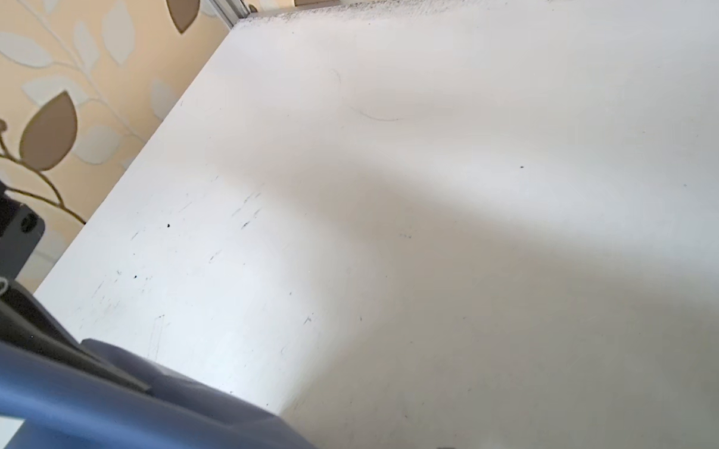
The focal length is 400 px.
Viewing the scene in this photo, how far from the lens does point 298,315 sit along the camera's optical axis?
0.279 m

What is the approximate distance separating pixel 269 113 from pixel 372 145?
0.164m

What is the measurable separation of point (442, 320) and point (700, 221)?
0.416ft

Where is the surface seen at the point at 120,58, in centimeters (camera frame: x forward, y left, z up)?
(59.1, 36.2, 23.4)

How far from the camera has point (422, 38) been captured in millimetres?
377

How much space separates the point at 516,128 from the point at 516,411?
0.550ft

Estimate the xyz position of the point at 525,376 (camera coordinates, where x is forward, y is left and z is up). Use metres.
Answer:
(0.196, -0.079, -0.069)

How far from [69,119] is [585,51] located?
0.635 meters

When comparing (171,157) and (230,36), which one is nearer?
(171,157)

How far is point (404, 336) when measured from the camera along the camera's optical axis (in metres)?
0.235

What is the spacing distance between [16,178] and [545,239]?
0.657 metres

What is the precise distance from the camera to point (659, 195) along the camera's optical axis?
212mm

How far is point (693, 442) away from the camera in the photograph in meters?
0.158

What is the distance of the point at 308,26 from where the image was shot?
1.665ft

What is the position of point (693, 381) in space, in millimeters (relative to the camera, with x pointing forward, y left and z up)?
(168, -134, -60)

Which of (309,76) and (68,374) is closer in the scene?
(68,374)

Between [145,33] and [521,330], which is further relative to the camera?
[145,33]

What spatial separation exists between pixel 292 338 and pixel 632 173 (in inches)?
8.65

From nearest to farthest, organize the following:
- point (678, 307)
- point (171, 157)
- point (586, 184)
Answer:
point (678, 307), point (586, 184), point (171, 157)

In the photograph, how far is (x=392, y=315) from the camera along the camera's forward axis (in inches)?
9.64

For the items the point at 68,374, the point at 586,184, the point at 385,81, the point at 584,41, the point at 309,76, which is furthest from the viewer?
the point at 309,76

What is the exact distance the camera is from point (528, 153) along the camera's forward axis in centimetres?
26.0

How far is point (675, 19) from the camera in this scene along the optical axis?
0.857ft
